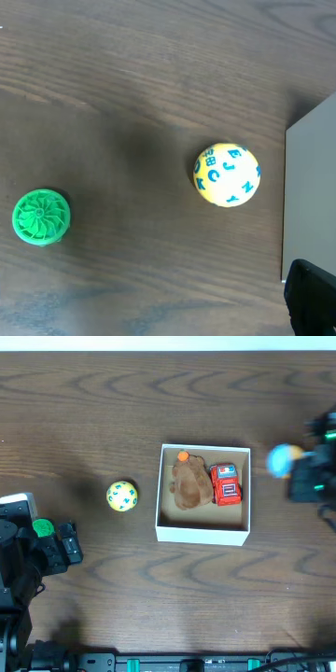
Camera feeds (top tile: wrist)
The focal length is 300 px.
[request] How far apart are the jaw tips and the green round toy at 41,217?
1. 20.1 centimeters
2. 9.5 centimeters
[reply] 1
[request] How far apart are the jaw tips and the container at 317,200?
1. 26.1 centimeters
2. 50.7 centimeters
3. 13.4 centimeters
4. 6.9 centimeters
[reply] 1
